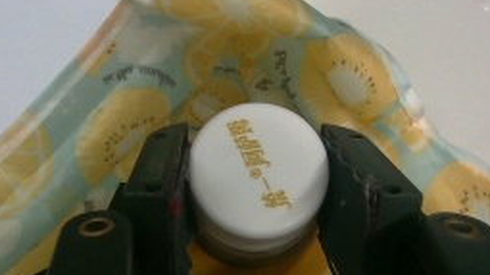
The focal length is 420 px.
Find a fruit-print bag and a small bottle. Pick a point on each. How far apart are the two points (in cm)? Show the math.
Fruit-print bag: at (210, 43), depth ≈ 16.3 cm
Small bottle: at (258, 160), depth ≈ 9.5 cm
Difference across the image ≈ 4.5 cm
Depth difference = 16.3 - 9.5 = 6.8 cm
Straight-line distance = √(difference across the image² + depth difference²) = √(4.5² + 6.8²) = 8.2 cm
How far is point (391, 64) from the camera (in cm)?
15.1
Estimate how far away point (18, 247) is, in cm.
15.5
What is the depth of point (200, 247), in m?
0.108
